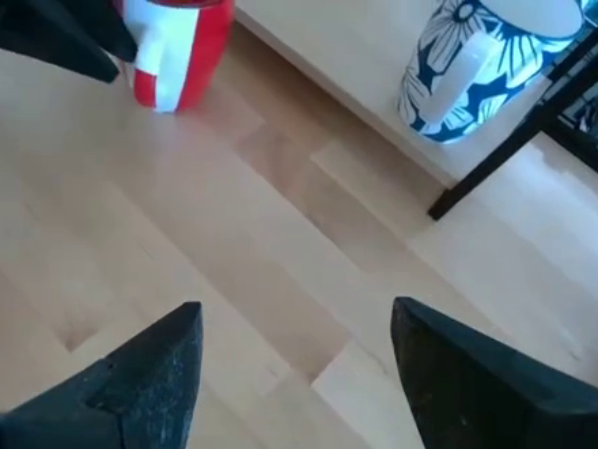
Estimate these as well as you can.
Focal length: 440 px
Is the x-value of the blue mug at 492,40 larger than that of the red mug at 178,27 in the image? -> yes
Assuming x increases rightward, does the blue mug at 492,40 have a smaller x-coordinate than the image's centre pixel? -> no
